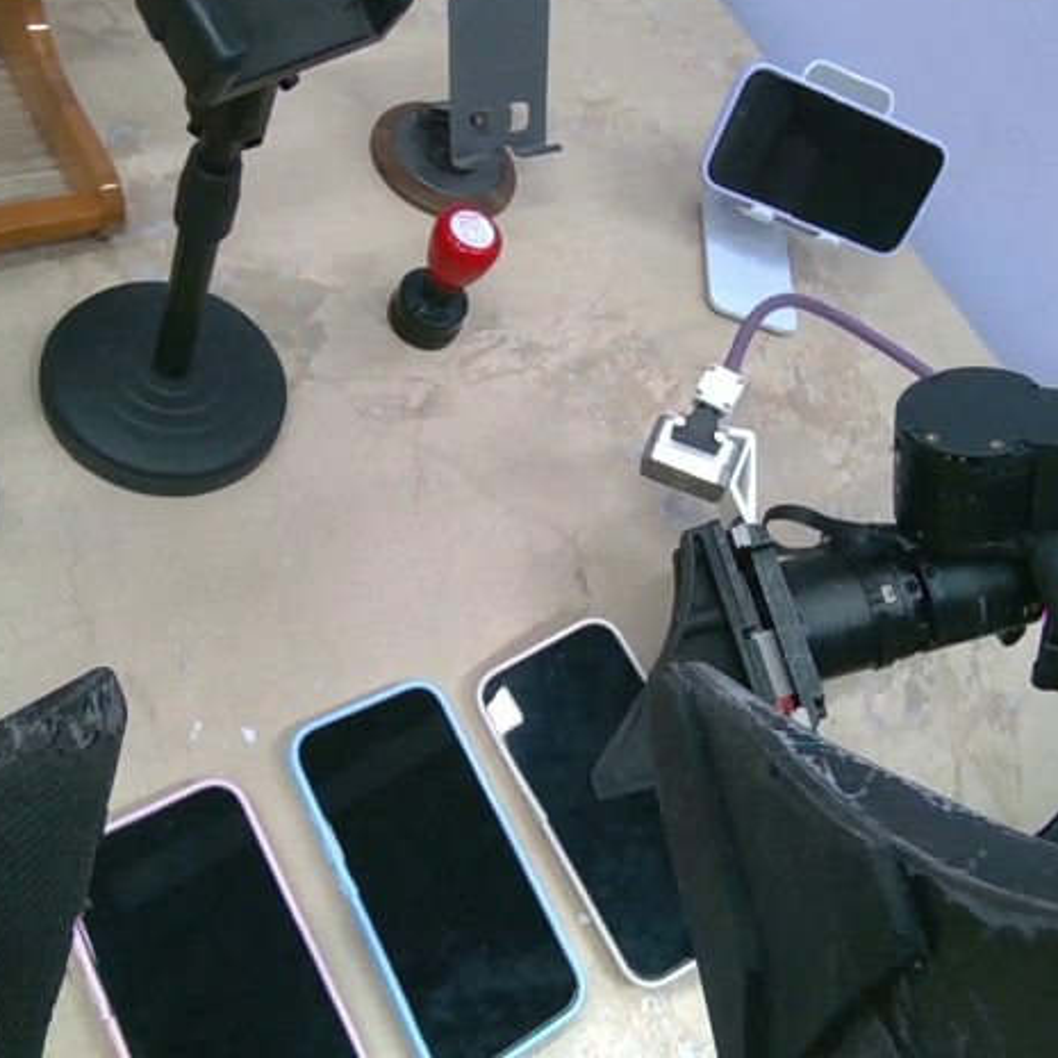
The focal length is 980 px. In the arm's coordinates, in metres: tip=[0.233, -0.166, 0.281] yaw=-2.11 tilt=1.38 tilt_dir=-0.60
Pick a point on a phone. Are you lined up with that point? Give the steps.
Phone: pixel (417, 840)
Where the gripper would land if it went straight down: (195, 927)
Offset right in the image ≈ 0.083 m
Offset up in the image ≈ 0.038 m
Image right, in the arm's axes = (cos(yaw), sin(yaw)) = (cos(-2.11), sin(-2.11)) = (-0.513, -0.858)
Image up, in the arm's axes = (-sin(yaw), cos(yaw)) = (0.858, -0.513)
Move = offset right × image right + offset up × image up = 0.083 × (-0.513, -0.858) + 0.038 × (0.858, -0.513) = (-0.010, -0.091) m
Goal = tip + move = (0.233, -0.166) + (-0.010, -0.091) = (0.223, -0.257) m
Distance to move = √((-0.010)² + (-0.091)²) = 0.092 m
Lined up (within 0.02 m)? 0.092 ≥ 0.02, so no
